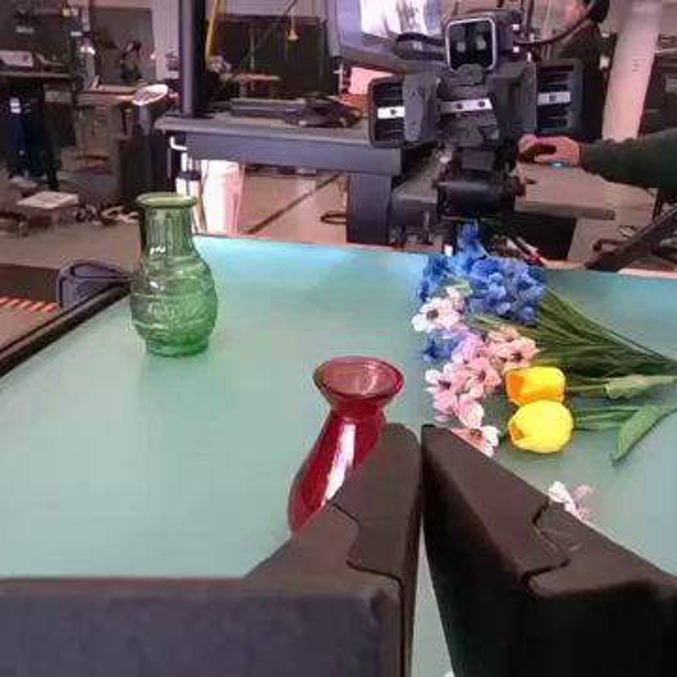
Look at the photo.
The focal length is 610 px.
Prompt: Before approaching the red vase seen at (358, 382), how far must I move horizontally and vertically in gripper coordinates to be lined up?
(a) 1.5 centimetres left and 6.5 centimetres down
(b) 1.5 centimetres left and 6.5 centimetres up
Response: (a) 1.5 centimetres left and 6.5 centimetres down

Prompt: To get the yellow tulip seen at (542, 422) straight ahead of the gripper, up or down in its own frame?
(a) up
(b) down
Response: (b) down

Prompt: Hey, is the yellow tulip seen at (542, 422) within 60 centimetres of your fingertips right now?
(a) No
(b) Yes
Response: (b) Yes

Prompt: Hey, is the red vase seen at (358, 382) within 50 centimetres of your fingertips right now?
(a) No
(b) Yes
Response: (b) Yes

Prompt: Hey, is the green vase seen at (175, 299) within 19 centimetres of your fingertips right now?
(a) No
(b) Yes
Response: (a) No

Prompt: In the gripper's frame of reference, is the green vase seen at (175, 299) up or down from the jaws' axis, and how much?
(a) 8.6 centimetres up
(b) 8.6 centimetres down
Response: (b) 8.6 centimetres down

